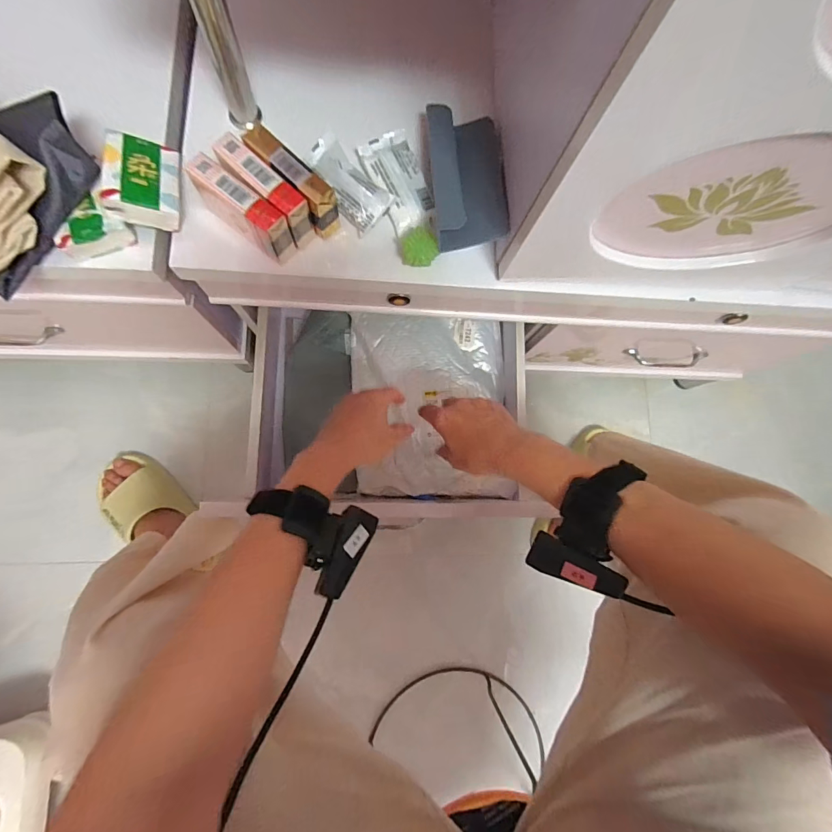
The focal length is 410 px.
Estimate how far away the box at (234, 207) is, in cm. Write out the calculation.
Edge pixels: (186, 165), (295, 252)
Actual size ≈ 11.9 cm
Size in pixels = √((295 − 186)² + (252 − 165)²) = 139 px
Depth = focal length × actual size ÷ size in pixels = 410 × 11.9 ÷ 139 = 35.1 cm
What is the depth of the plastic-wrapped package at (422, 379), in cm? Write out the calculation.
Edge pixels: (426, 315), (426, 498)
Actual size ≈ 25.6 cm
Size in pixels = 498 − 315 = 183 px
Depth = focal length × actual size ÷ size in pixels = 410 × 25.6 ÷ 183 = 57.4 cm
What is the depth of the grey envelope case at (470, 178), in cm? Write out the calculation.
Edge pixels: (443, 104), (459, 250)
Actual size ≈ 13.2 cm
Size in pixels = √((459 − 443)² + (250 − 104)²) = 147 px
Depth = focal length × actual size ÷ size in pixels = 410 × 13.2 ÷ 147 = 36.8 cm
